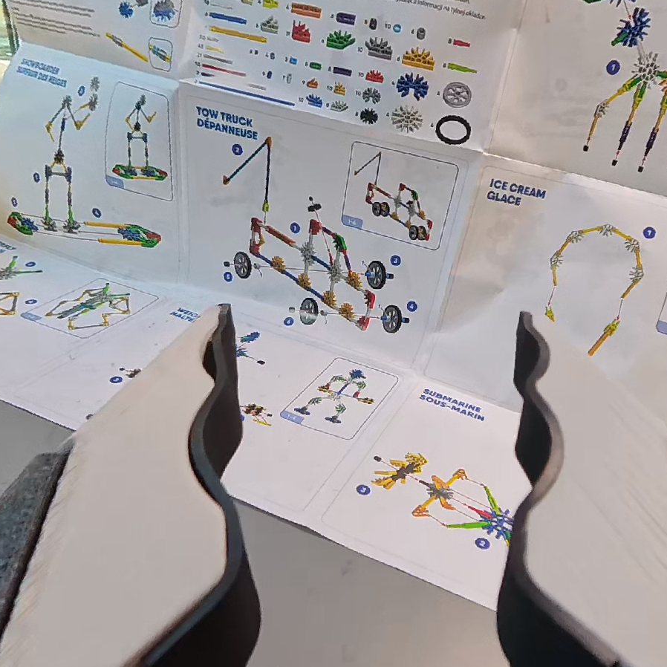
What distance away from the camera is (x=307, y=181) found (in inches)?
15.23

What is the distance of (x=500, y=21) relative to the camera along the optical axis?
327mm

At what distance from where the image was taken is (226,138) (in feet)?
1.287

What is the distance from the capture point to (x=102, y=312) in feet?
1.385

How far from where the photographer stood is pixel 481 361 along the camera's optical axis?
36.9 cm

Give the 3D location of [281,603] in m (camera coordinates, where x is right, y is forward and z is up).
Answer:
(-0.020, 0.231, -0.108)

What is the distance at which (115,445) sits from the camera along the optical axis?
95mm

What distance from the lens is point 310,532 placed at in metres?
0.264

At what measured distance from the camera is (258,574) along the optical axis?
242 millimetres

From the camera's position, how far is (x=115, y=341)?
1.280 feet
